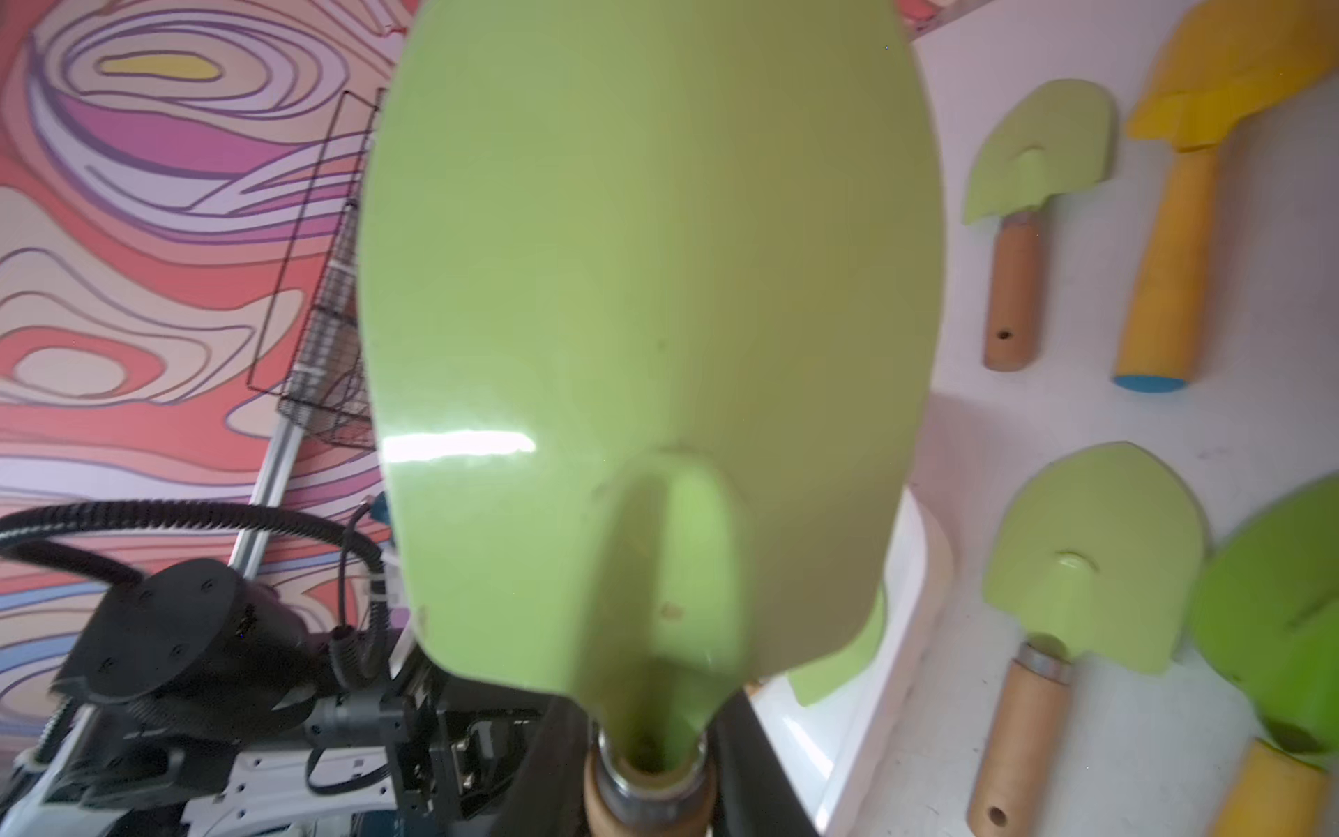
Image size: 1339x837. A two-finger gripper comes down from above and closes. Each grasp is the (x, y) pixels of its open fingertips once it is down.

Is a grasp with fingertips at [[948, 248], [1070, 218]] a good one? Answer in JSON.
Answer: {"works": true}

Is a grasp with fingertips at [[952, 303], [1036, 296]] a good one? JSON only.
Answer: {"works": false, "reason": "off_balance"}

